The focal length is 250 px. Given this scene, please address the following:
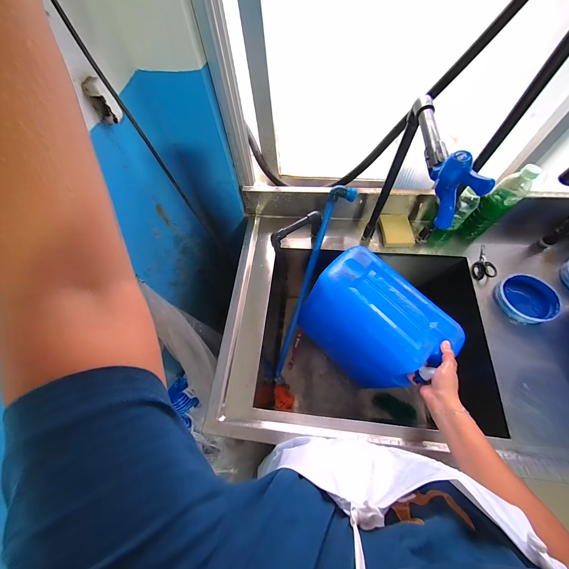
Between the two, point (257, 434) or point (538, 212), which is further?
point (538, 212)

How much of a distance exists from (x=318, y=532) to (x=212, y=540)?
0.306ft

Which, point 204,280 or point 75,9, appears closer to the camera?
point 75,9

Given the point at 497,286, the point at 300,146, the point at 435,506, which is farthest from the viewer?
the point at 300,146

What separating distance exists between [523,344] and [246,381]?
0.639 meters

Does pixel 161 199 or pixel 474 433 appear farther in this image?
pixel 161 199

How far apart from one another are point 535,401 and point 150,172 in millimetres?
955

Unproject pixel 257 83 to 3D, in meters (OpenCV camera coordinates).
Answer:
(-0.063, -0.476, 0.582)

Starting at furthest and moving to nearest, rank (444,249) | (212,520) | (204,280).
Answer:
(204,280)
(444,249)
(212,520)

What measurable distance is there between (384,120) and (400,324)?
0.526 metres

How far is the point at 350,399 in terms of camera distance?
85.1cm

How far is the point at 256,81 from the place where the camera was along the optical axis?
581 mm

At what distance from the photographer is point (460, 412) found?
42.6 centimetres

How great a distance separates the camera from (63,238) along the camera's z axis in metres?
0.149

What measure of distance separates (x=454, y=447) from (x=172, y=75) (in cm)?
86.5

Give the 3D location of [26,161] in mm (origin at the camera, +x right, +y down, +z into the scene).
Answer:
(-151, -72, 143)

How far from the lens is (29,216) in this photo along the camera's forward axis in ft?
0.451

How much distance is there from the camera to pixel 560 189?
2.364 ft

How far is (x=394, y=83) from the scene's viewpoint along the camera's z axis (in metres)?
0.596

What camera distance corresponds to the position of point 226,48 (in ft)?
1.688

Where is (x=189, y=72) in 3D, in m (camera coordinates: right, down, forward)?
(-0.189, -0.422, 0.489)

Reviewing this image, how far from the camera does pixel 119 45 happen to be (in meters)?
0.442

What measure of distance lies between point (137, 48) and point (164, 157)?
22.2 cm
